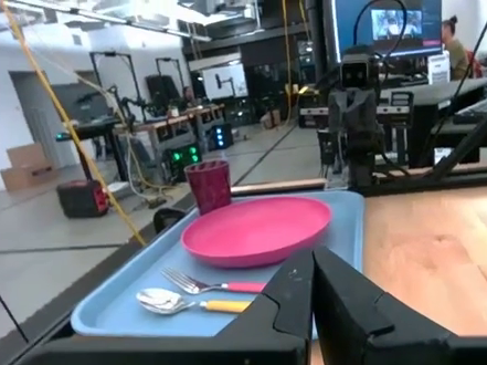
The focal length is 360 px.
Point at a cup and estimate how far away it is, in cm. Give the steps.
Pixel: (207, 173)
Opposite edges: (192, 191), (229, 178)
Size in pixels = sqrt((229 - 192)^2 + (191 - 178)^2) = 39 px
Actual size ≈ 7.6 cm
Depth = focal length * actual size / size in pixels = 360 * 7.6 / 39 = 70.2 cm
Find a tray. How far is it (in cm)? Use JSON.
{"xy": [108, 314], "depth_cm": 46.2}
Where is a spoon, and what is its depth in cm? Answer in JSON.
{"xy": [157, 299], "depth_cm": 44.7}
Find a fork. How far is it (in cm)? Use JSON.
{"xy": [191, 285], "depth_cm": 49.5}
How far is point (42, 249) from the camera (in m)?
3.319
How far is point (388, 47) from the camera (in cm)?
124.2
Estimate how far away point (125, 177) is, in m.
4.972
